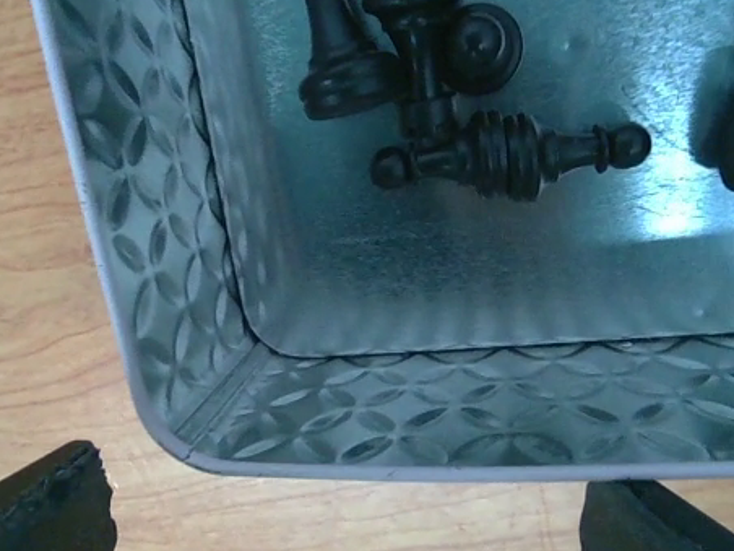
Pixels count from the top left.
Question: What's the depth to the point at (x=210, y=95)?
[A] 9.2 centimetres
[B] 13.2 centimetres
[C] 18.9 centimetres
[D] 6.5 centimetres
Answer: [B]

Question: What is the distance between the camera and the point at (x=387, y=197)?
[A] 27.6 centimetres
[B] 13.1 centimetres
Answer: [B]

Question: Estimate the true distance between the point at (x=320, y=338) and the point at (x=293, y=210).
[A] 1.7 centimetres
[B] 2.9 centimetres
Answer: [B]

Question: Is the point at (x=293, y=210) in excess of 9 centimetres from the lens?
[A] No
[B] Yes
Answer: [B]

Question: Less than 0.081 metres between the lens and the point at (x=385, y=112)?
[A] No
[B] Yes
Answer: [A]

